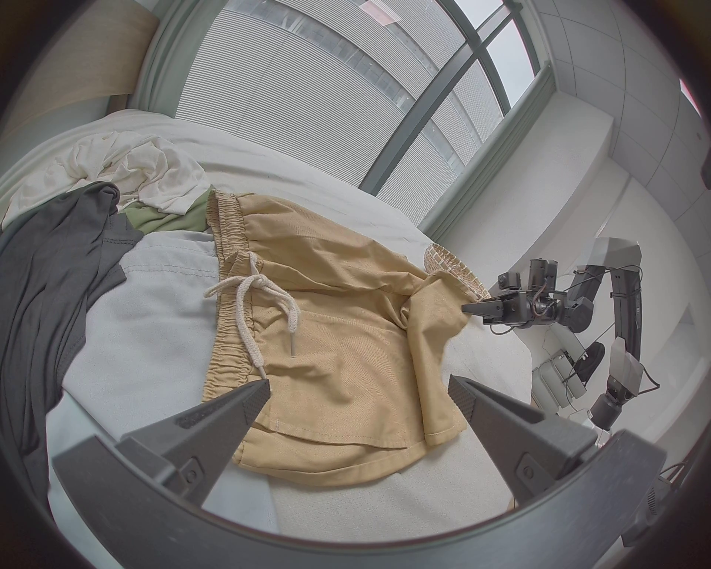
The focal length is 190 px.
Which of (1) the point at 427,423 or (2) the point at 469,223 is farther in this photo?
(2) the point at 469,223

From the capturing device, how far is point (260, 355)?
5.12 inches

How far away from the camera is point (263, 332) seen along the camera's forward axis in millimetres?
152

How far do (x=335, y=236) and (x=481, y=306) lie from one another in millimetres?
251

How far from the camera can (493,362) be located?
0.410 metres

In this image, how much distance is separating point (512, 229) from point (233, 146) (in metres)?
2.232

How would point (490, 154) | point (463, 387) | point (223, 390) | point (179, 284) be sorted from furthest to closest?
point (490, 154), point (179, 284), point (223, 390), point (463, 387)

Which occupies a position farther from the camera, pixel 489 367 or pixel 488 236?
pixel 488 236

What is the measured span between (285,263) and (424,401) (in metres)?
0.221

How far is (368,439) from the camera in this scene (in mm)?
137

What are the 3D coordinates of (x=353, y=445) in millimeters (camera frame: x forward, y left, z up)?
(128, 2, -130)

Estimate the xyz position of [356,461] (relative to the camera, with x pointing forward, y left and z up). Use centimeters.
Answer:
(12.0, 0.0, -14.0)

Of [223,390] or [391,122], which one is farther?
[391,122]

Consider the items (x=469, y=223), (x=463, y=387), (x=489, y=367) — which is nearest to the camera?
(x=463, y=387)

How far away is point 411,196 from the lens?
1594mm

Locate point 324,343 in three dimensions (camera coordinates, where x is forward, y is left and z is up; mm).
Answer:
(188, 32, -58)

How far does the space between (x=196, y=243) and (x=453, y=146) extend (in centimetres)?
192.4

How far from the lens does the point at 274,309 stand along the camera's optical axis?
6.75 inches

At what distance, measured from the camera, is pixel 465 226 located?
1881 millimetres

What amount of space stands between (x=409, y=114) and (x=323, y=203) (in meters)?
1.268

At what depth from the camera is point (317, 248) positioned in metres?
0.225

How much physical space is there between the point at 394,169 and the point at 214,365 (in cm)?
159.8

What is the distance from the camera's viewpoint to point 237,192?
1.021 feet
